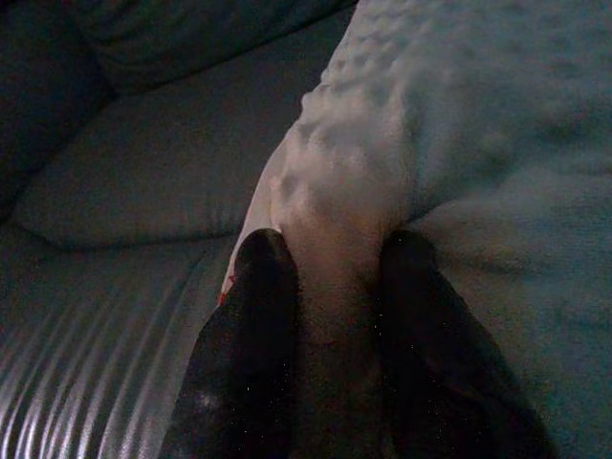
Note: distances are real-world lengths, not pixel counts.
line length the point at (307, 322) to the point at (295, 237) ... 2.0 cm
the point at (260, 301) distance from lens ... 6.7 cm
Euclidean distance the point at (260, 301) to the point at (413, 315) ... 2.6 cm
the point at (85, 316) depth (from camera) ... 31.5 cm
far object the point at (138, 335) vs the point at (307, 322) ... The point at (138, 335)
